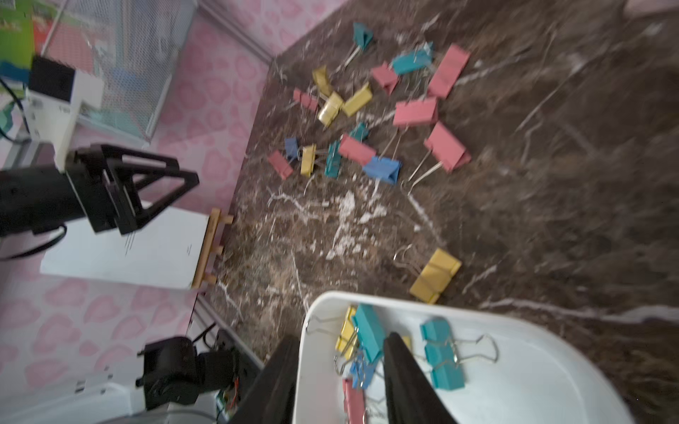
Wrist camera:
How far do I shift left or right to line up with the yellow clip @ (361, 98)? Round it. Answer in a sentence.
Laterally, the yellow clip @ (361, 98) lies away from the gripper tips by 0.04 m to the right.
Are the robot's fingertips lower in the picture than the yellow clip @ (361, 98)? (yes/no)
Yes.
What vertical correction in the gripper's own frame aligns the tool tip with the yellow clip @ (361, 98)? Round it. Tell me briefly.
Move the gripper 0.07 m up.
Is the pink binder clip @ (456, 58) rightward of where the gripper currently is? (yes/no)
yes
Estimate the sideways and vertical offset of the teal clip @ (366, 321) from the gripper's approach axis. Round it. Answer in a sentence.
It's 0.03 m to the right and 0.12 m down in the gripper's frame.
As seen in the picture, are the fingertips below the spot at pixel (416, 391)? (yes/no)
No.
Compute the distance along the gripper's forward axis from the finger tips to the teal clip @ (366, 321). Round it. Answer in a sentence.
Counting only the direction the gripper points, the teal clip @ (366, 321) is ahead of the jaw tips by 0.12 m.
